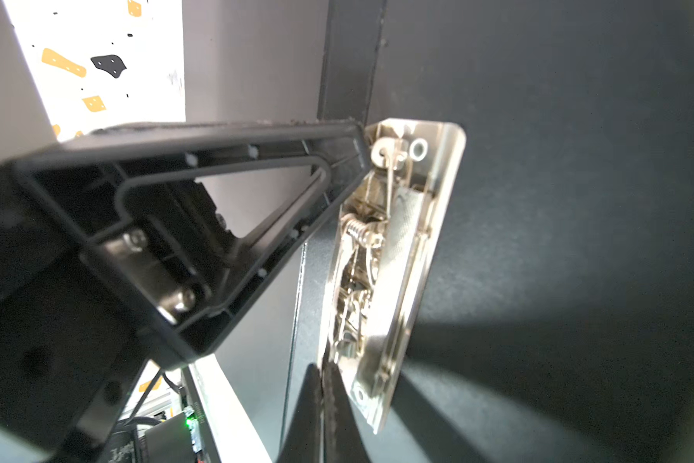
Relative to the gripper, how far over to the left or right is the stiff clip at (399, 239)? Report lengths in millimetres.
25 mm right

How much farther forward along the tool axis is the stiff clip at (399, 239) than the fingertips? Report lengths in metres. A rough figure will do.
Around 0.01 m

